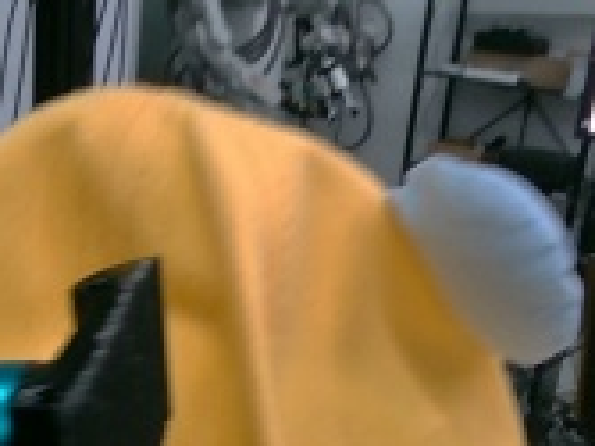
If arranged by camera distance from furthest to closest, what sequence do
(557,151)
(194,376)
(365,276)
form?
(557,151)
(365,276)
(194,376)

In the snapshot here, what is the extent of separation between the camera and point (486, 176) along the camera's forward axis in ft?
0.452

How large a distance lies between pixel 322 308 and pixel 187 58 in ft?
9.477

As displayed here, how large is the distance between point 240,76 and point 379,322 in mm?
2795

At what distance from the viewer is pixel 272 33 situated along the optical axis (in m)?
3.016

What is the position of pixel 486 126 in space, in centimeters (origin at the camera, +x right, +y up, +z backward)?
(81.7, 41.2, -339.2)

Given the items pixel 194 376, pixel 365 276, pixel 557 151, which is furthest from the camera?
pixel 557 151

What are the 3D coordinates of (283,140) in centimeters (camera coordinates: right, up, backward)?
(-0.3, 1.4, -14.0)

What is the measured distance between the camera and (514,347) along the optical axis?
0.147 meters

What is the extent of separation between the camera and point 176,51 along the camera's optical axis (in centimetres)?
294.9

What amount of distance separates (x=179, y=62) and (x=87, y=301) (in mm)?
3004

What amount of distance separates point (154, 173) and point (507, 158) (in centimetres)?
309.9

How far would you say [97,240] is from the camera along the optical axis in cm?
13.3

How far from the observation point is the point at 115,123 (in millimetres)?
132

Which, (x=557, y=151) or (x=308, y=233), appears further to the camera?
(x=557, y=151)

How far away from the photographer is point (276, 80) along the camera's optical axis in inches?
119.90

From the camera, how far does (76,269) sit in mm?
134

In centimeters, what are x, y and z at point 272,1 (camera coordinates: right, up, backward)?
(-9.5, 84.1, -302.3)

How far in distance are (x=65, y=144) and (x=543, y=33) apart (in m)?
3.289

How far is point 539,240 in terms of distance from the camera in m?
0.132

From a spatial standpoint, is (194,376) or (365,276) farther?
(365,276)

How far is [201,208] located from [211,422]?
3.4 centimetres
